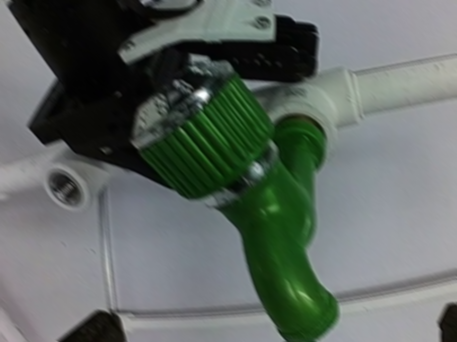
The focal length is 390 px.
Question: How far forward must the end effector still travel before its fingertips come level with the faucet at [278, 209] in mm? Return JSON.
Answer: {"answer_mm": 33}

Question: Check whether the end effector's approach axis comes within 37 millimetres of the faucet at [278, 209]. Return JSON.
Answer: {"answer": true}

